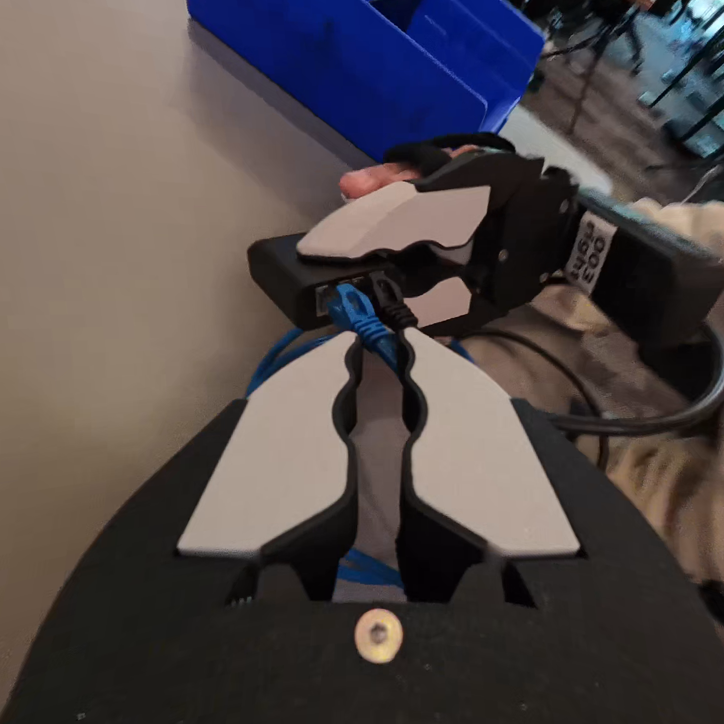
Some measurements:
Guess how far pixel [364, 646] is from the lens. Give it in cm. about 5 centimetres
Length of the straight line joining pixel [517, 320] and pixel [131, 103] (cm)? about 35 centimetres
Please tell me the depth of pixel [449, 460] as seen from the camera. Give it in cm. about 8 centimetres
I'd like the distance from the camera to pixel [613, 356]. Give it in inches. about 15 inches
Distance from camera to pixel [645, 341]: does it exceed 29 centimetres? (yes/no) no
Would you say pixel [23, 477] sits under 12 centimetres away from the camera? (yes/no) no
